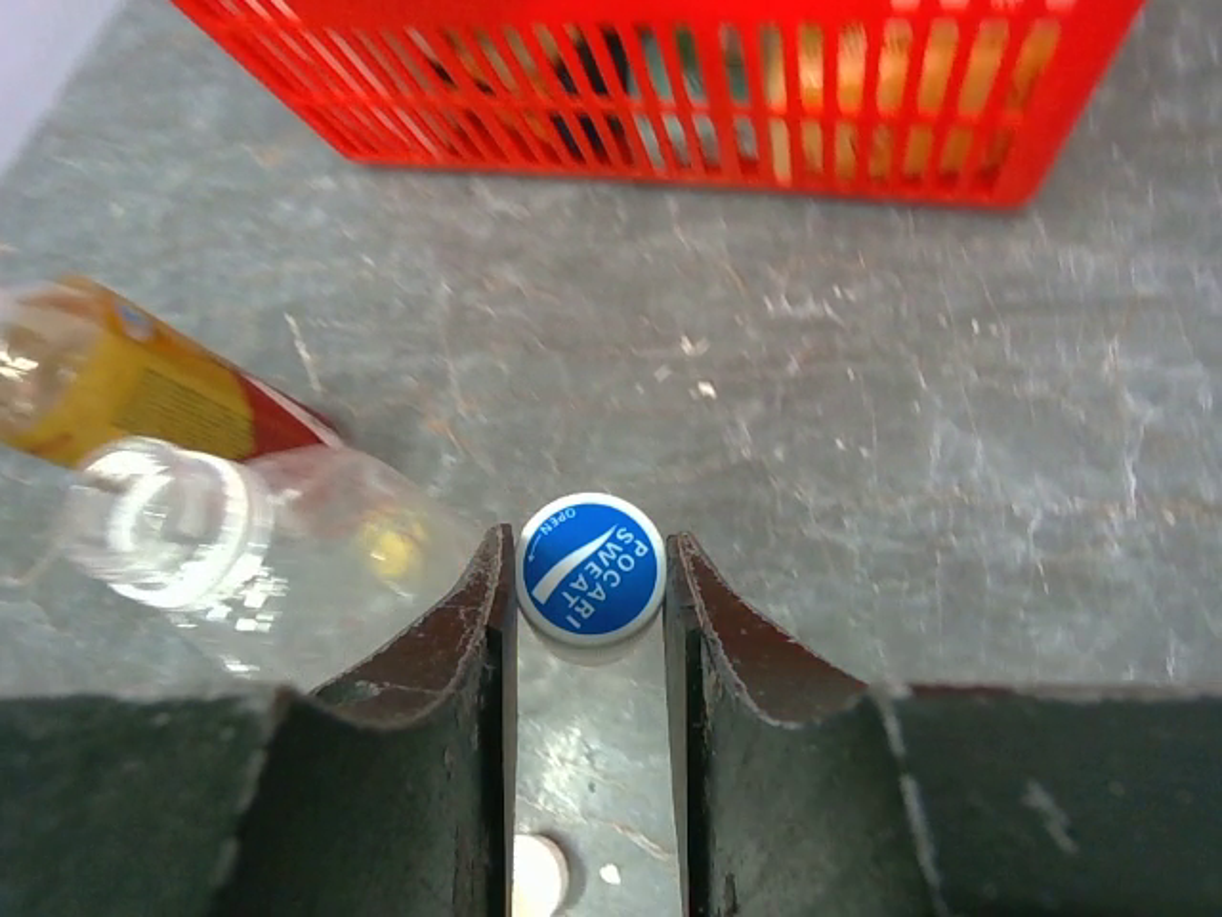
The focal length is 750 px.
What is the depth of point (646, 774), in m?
0.291
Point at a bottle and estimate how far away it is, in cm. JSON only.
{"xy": [294, 558], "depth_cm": 16.0}
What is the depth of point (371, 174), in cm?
45.8
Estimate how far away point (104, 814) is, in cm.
3.1
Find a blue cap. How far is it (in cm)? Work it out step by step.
Location: (592, 553)
Endpoints: (591, 493), (591, 646)
Span in pixels = 646 - 493 = 153 px
Actual span ~ 2.8 cm
Distance = focal length * actual span / span in pixels = 750 * 2.8 / 153 = 13.7 cm
